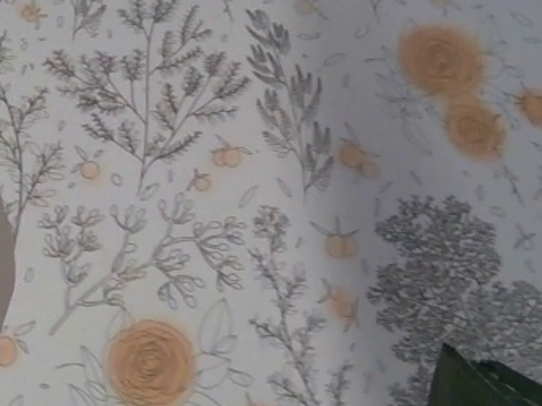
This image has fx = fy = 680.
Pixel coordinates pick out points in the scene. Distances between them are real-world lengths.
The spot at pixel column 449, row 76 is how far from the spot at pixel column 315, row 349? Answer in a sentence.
The distance of the spot at pixel column 315, row 349 from the spot at pixel column 449, row 76 is about 0.164 metres.
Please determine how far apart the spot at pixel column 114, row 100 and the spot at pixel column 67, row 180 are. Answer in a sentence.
The straight-line distance between the spot at pixel column 114, row 100 and the spot at pixel column 67, row 180 is 0.049 metres.
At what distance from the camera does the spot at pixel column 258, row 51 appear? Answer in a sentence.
From the lens, the spot at pixel column 258, row 51 is about 0.361 metres away.
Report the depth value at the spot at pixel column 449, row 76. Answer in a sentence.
Seen from the camera, the spot at pixel column 449, row 76 lies at a depth of 0.379 metres.
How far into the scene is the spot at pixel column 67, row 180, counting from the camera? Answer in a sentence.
The photo places the spot at pixel column 67, row 180 at a depth of 0.317 metres.
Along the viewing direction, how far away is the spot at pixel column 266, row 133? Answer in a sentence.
In this image, the depth of the spot at pixel column 266, row 133 is roughly 0.347 metres.
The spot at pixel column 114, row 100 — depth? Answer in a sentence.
The photo places the spot at pixel column 114, row 100 at a depth of 0.335 metres.
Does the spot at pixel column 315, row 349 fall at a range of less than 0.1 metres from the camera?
No.
